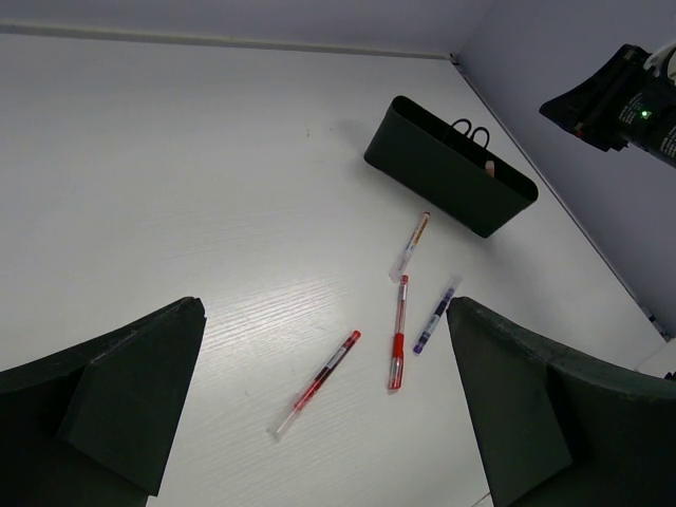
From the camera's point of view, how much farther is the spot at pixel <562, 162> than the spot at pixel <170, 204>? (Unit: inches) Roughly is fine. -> 14
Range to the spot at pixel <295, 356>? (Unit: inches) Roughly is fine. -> 16
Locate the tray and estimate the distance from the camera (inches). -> <449, 169>, 22 inches
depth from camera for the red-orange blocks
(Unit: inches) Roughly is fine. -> not found
